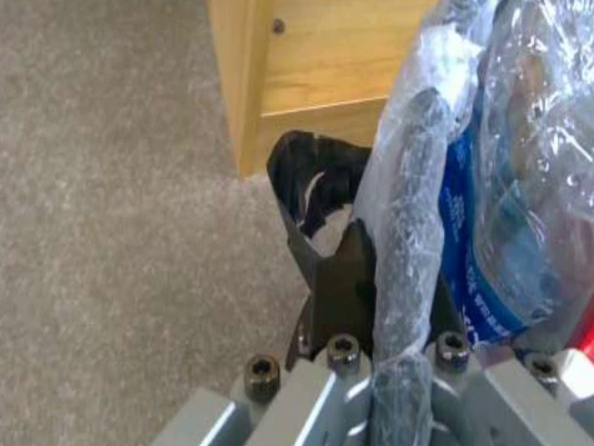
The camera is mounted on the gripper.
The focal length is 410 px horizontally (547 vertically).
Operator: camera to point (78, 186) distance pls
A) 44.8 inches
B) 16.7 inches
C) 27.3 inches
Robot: B
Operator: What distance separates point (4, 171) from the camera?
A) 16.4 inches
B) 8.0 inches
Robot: A
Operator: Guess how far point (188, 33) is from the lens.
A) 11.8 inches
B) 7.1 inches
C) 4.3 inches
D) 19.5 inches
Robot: D
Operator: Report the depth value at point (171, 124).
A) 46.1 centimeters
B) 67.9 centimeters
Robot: A
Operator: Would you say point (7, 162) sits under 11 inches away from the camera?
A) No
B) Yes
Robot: A
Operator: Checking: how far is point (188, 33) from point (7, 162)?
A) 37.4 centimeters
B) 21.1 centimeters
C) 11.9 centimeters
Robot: B
